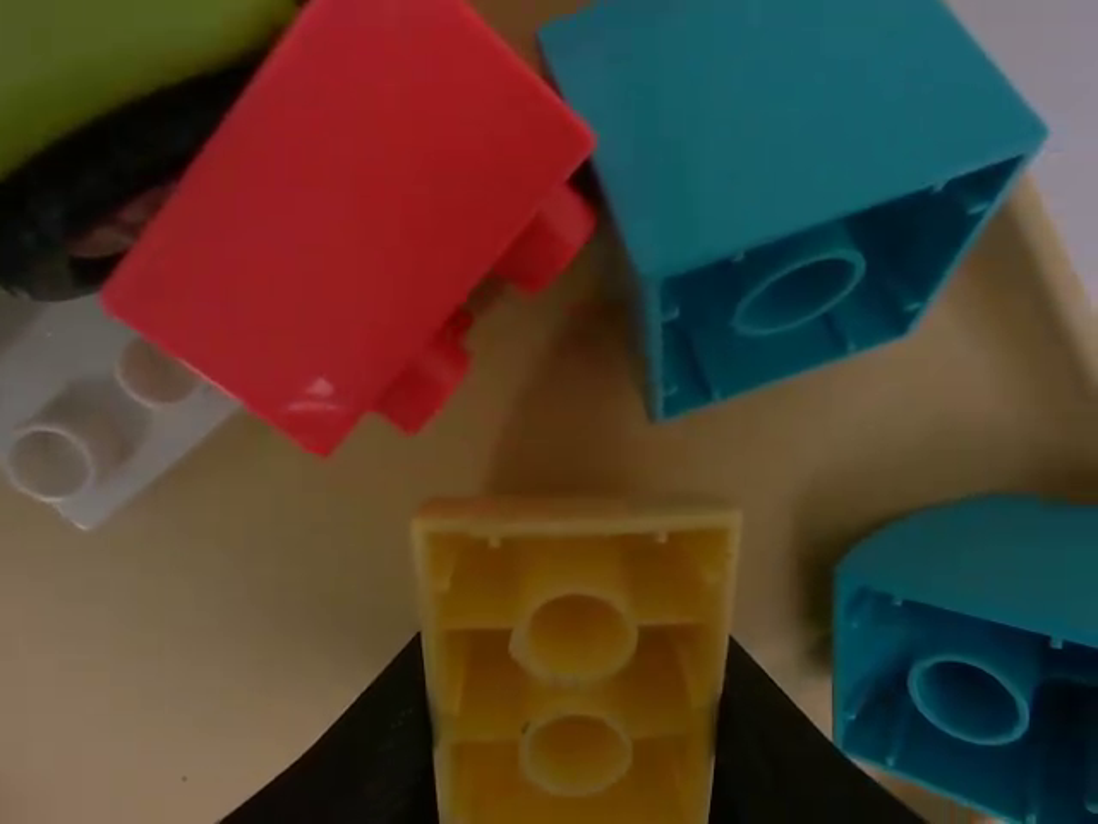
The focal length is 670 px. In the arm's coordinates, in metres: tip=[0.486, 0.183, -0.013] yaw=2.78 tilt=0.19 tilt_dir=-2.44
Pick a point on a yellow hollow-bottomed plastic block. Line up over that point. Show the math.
Yellow hollow-bottomed plastic block: at (573, 685)
Going straight down, the gripper lands at: (567, 661)
Gap right in the picture ≈ 0.000 m
Gap up in the picture ≈ 0.009 m (measured in the arm's xy plane; from this camera angle, the point appears below the landing spot)
Picture right, in the arm's axes = (cos(yaw), sin(yaw)) = (cos(2.78), sin(2.78)) = (-0.935, 0.354)
Picture up, in the arm's axes = (-sin(yaw), cos(yaw)) = (-0.354, -0.935)
Move = gap right × picture right + gap up × picture up = 0.000 × (-0.935, 0.354) + 0.009 × (-0.354, -0.935) = (-0.003, -0.008) m
Goal = tip + move = (0.486, 0.183) + (-0.003, -0.008) = (0.483, 0.175) m
Distance to move = √((-0.003)² + (-0.008)²) = 0.009 m
Lined up already (within 0.02 m)? 0.009 < 0.02, so yes
